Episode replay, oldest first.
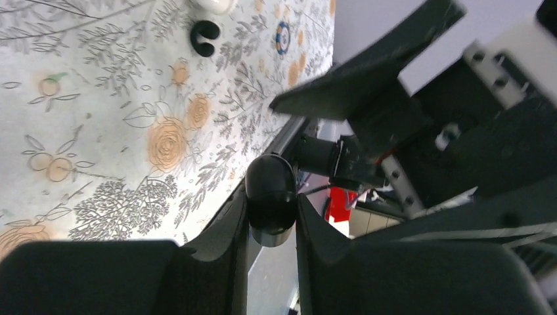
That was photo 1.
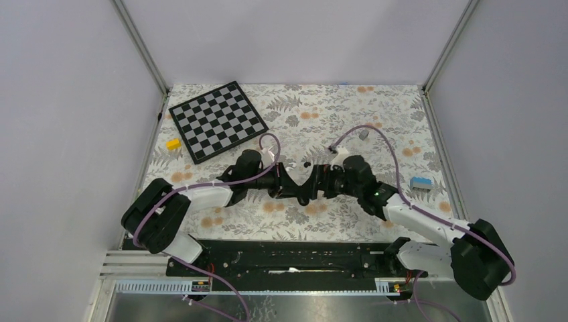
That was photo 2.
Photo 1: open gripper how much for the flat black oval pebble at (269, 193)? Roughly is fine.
Roughly 2 centimetres
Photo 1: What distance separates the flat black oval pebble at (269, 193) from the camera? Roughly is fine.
Roughly 12 centimetres
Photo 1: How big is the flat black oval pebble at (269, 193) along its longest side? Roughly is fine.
Roughly 5 centimetres
